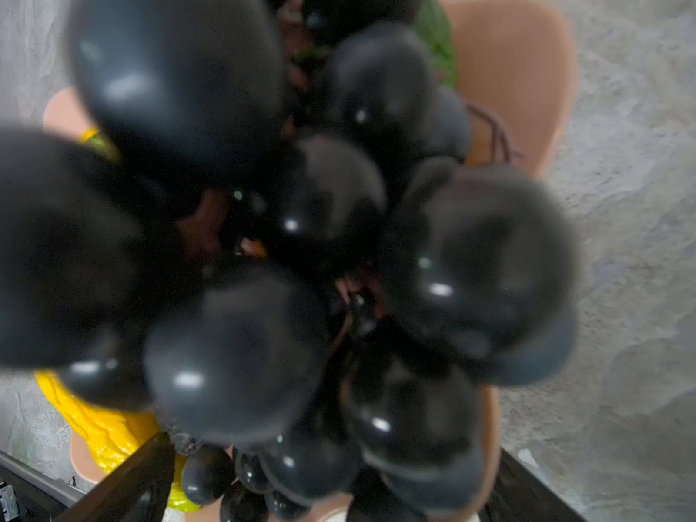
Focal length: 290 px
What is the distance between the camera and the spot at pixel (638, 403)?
0.112 metres
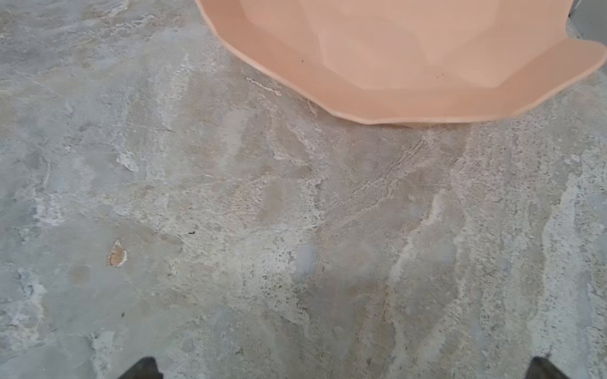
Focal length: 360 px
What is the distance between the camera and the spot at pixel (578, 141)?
0.234 metres
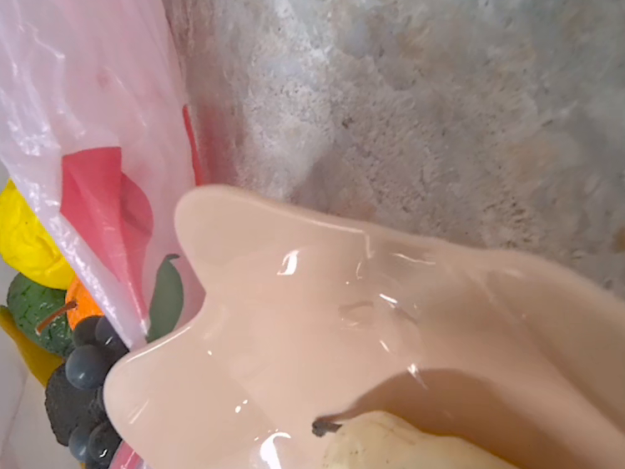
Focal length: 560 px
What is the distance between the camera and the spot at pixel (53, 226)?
0.187 metres
